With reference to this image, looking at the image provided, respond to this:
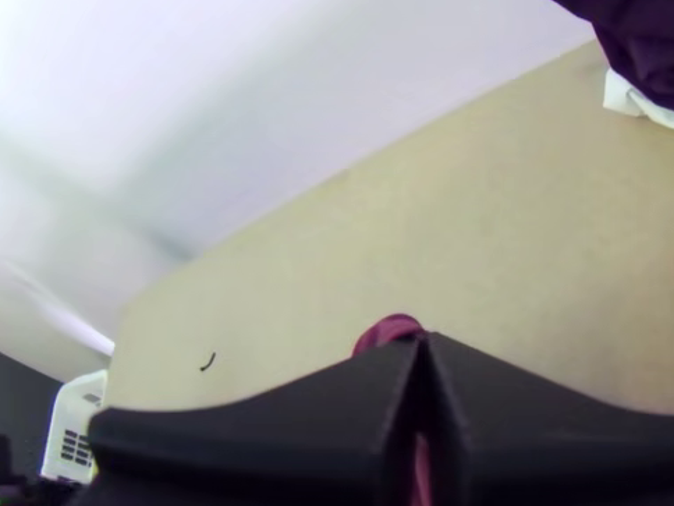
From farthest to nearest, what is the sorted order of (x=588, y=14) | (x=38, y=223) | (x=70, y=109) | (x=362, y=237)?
1. (x=38, y=223)
2. (x=70, y=109)
3. (x=362, y=237)
4. (x=588, y=14)

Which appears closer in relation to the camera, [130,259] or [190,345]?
[190,345]

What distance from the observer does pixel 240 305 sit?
0.575 meters

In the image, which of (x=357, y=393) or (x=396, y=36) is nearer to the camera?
(x=357, y=393)

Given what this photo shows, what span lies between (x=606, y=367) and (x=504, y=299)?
0.093m

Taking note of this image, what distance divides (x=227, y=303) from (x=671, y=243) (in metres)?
0.500

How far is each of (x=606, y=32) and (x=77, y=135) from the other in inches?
28.06

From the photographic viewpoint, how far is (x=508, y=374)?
2.68 inches

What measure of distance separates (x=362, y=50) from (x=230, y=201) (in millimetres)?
342

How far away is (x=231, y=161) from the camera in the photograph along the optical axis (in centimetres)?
68.3

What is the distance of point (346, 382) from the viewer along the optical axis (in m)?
0.068

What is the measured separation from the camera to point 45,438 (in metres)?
1.440

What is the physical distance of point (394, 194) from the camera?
18.24 inches

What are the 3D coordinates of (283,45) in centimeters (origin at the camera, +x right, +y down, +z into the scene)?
(-7.0, -24.0, 52.4)

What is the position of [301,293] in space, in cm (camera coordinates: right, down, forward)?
(-3.7, 4.2, 49.7)

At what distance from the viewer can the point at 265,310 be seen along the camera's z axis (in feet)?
1.738

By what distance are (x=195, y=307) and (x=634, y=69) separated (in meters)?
0.604

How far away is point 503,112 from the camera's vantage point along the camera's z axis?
0.407 metres

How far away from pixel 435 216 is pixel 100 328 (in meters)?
1.064

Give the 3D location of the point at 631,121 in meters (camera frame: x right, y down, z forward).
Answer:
(0.221, -0.099, 0.303)

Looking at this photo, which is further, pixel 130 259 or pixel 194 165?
pixel 130 259

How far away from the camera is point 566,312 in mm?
284

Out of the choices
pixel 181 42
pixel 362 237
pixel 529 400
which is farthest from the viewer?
pixel 181 42
